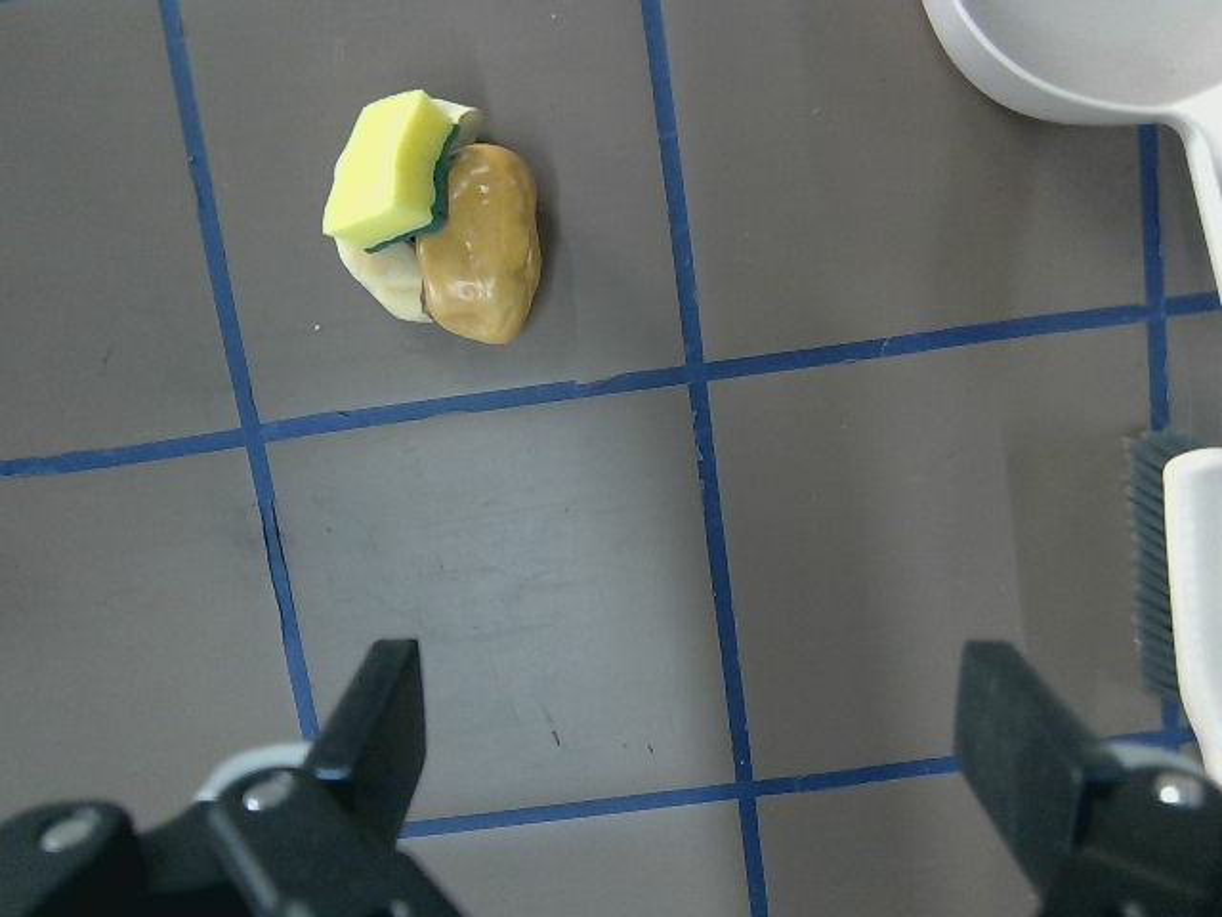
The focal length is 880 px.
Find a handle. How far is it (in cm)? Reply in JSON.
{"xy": [1194, 472], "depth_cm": 41.1}
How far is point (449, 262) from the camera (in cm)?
40.2
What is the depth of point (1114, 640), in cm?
47.2
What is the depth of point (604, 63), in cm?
43.6
